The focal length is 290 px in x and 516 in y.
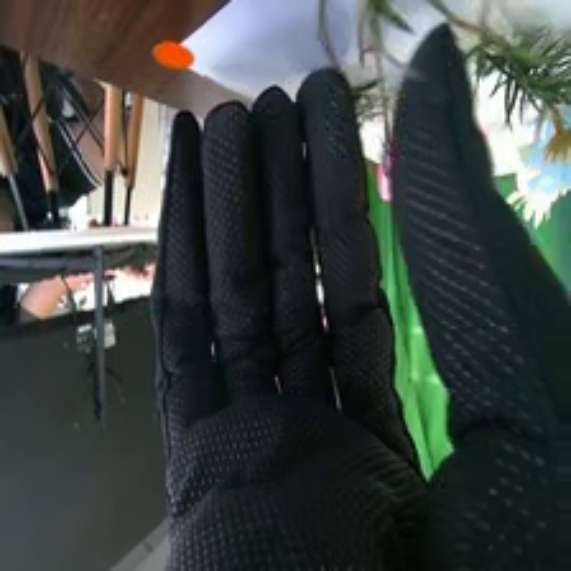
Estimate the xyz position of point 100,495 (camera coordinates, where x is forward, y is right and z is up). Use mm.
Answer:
(624, -410, -261)

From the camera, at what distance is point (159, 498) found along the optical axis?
2.412ft

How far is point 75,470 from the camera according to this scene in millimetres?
596

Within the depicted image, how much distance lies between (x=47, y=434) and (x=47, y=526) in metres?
0.097

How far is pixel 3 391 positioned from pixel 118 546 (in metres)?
0.287

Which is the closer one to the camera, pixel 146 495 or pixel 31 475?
pixel 31 475

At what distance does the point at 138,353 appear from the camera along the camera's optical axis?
73.5cm

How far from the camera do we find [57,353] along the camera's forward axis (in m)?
0.600

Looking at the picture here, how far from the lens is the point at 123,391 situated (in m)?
0.690

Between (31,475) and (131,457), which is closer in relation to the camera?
(31,475)

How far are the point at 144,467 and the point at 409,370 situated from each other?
1152 mm

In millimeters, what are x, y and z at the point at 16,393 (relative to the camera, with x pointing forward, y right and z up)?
(545, -518, -118)

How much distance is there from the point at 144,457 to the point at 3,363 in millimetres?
295

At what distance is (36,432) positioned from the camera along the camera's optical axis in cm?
56.0

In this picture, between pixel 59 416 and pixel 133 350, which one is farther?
pixel 133 350

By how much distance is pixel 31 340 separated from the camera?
1.868 feet

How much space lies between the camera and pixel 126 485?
67.0cm

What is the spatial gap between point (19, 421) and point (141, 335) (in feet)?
0.829

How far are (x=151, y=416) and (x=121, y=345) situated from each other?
12.9 cm

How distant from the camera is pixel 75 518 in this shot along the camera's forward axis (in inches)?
23.01

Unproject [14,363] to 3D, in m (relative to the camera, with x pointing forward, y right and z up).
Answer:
(0.548, -0.525, -0.086)
